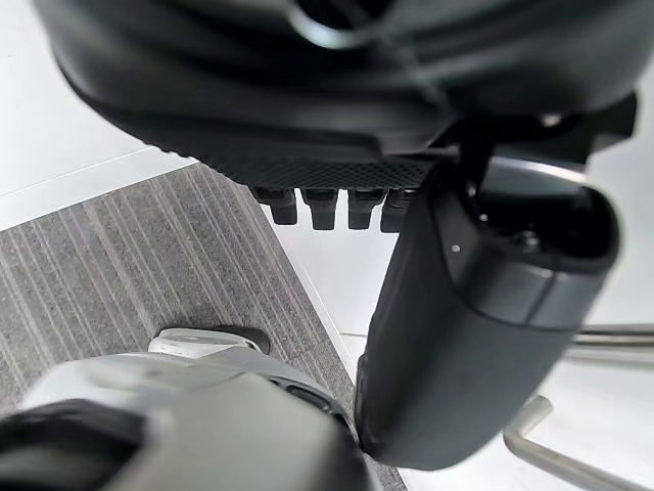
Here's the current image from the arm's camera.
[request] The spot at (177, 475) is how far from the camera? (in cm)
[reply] Roughly 6.4 centimeters from the viewpoint.
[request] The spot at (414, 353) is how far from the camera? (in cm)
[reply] Roughly 5.7 centimeters from the viewpoint.
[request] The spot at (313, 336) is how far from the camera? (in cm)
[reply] Roughly 67.3 centimeters from the viewpoint.
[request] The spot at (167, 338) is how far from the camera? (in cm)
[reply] Roughly 57.6 centimeters from the viewpoint.
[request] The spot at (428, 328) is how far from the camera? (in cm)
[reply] Roughly 5.2 centimeters from the viewpoint.
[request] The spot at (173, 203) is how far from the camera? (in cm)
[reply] Roughly 64.2 centimeters from the viewpoint.
